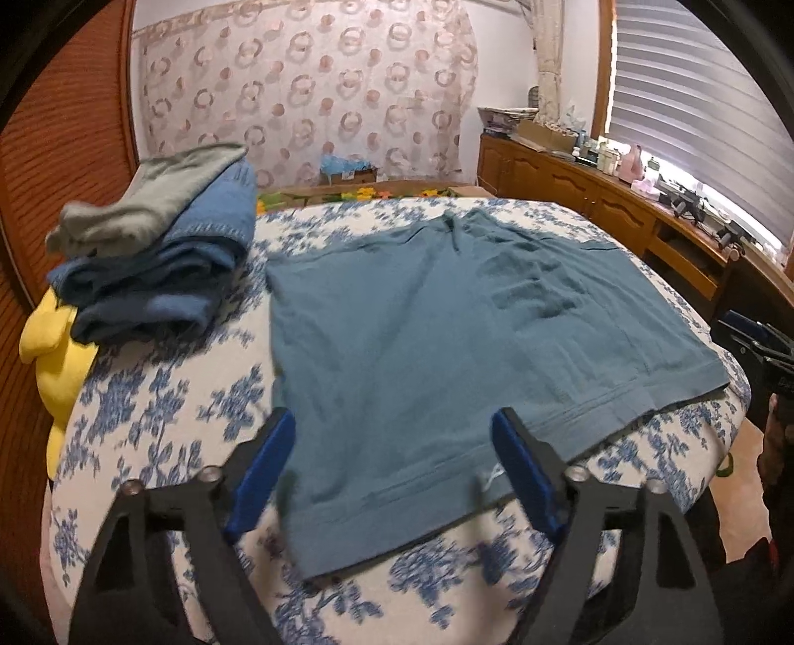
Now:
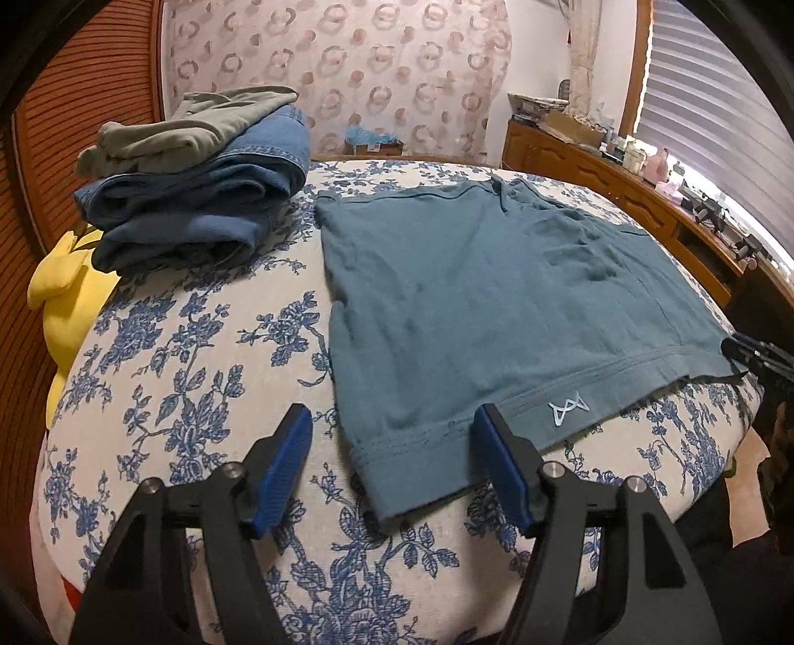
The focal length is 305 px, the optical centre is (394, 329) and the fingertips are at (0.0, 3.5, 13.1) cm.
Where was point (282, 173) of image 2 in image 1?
[224, 249]
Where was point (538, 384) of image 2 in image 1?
[466, 449]
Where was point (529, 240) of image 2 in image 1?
[478, 283]
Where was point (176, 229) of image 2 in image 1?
[137, 310]
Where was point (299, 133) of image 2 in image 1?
[240, 201]
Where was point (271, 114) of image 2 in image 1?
[216, 180]
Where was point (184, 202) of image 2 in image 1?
[141, 283]
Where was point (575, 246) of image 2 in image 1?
[527, 283]
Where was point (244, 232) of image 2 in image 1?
[195, 311]
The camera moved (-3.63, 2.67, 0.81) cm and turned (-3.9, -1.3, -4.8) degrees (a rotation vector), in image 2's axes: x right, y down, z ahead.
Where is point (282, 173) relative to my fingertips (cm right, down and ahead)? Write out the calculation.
Same point in image 1: (224, 249)
Lens distortion: too large to triangulate
Depth by eye ≈ 18.5 cm
Right of the camera ≈ -7.9 cm
Down from the camera ≈ -11.0 cm
Offset = (right, down, depth) - fingertips = (-7.9, -11.0, 18.5) - (0.0, 3.5, 13.1) = (-7.9, -14.5, 5.4) cm
Between the fingers? no
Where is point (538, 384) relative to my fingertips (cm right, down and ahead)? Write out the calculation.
Same point in image 1: (466, 449)
Lens distortion: too large to triangulate
Depth by eye ≈ 13.7 cm
Right of the camera ≈ 7.1 cm
Down from the camera ≈ 2.7 cm
Offset = (right, down, depth) - fingertips = (7.1, 2.7, 13.7) - (0.0, 3.5, 13.1) = (7.1, -0.8, 0.6) cm
Between the fingers? no
